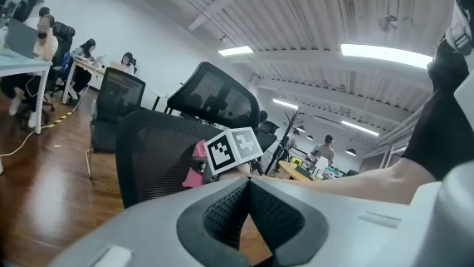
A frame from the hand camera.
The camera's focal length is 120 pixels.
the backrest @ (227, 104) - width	7 inches
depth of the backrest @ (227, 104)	17 inches
